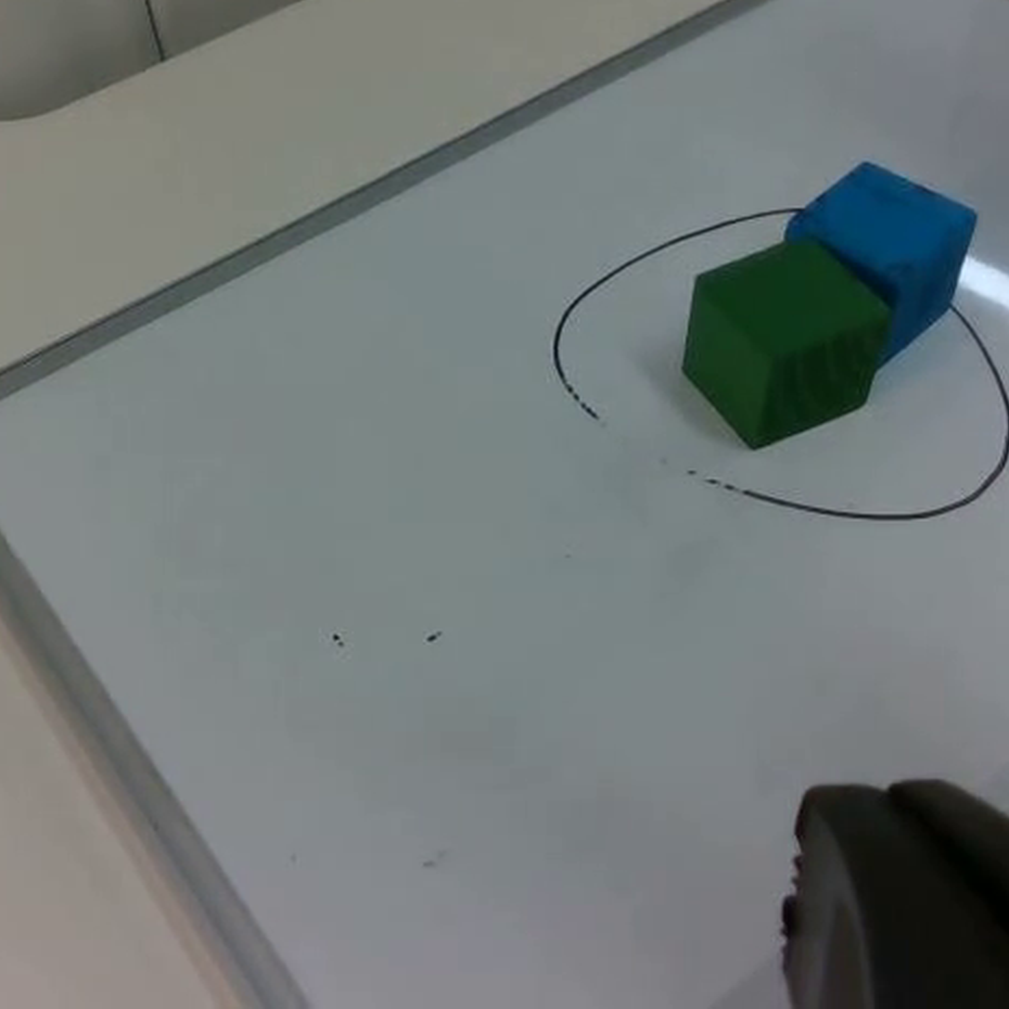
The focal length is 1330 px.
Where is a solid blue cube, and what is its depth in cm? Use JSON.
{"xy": [890, 228], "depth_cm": 49.1}
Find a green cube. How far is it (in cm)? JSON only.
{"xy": [790, 330], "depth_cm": 46.5}
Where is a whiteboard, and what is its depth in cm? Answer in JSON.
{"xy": [467, 695], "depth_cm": 44.2}
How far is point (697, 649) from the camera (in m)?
0.44
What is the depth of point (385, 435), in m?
0.53
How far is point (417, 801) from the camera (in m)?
0.42
